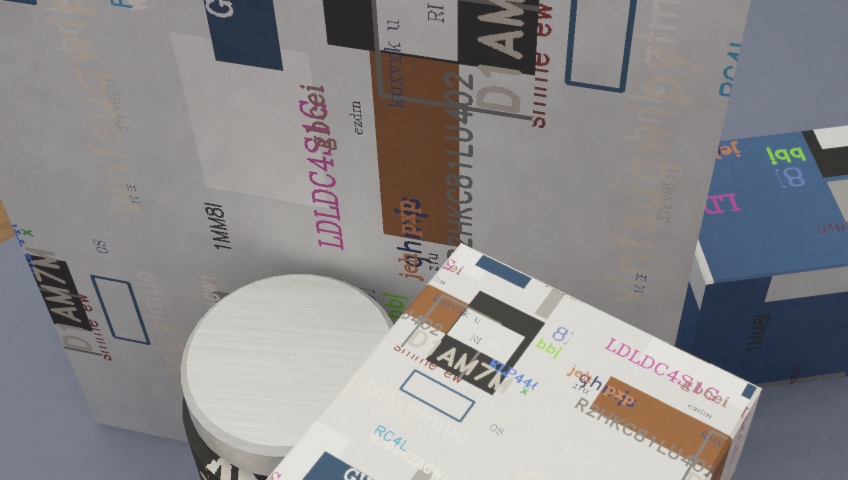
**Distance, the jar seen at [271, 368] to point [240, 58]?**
0.087 m

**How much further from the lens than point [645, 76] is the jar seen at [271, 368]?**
0.060 m

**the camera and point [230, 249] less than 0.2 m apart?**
no

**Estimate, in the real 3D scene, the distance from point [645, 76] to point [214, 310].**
0.144 m

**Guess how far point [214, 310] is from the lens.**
0.357 m

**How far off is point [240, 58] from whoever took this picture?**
0.312 m

